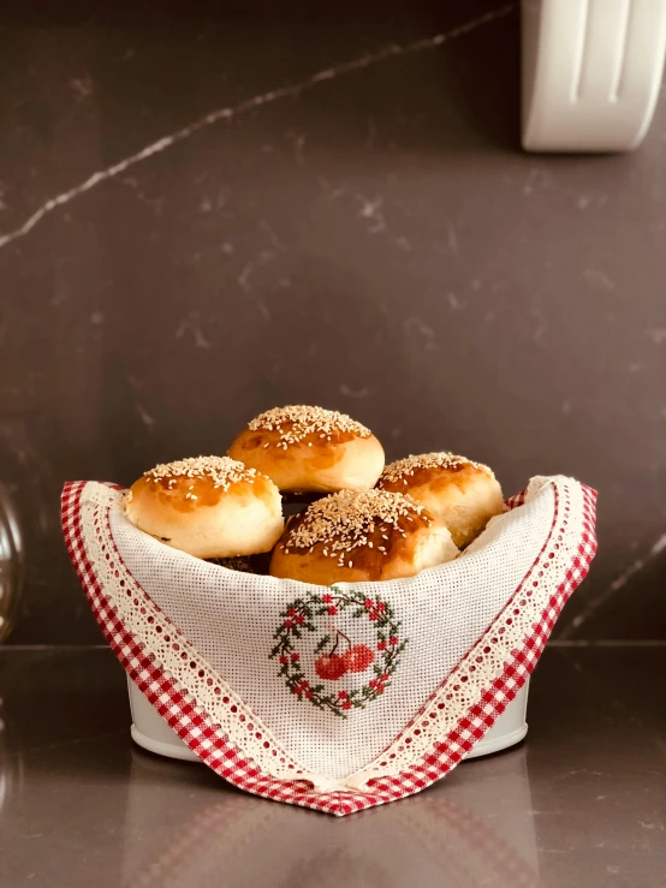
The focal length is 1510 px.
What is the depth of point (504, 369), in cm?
100.8
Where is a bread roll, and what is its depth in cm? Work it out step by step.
Pixel: (360, 538)
Edge pixels: (273, 550), (449, 534)
Apparent size = sqrt((449 - 273)^2 + (550 - 534)^2) = 177 px
True size: about 9.2 cm
Depth = focal length * true size / apparent size = 1510 * 9.2 / 177 = 78.5 cm
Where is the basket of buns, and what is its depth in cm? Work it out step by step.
Pixel: (326, 605)
Edge pixels: (88, 597), (557, 612)
Apparent size = sqrt((557 - 88)^2 + (612 - 597)^2) = 469 px
True size: about 24.2 cm
Depth = focal length * true size / apparent size = 1510 * 24.2 / 469 = 77.9 cm
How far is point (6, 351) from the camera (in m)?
1.003
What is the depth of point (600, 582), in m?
1.018
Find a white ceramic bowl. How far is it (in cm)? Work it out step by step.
Pixel: (174, 748)
Edge pixels: (131, 729), (524, 726)
Apparent size = sqrt((524 - 131)^2 + (729 - 726)^2) = 393 px
True size: about 21.0 cm
Depth = focal length * true size / apparent size = 1510 * 21.0 / 393 = 80.7 cm
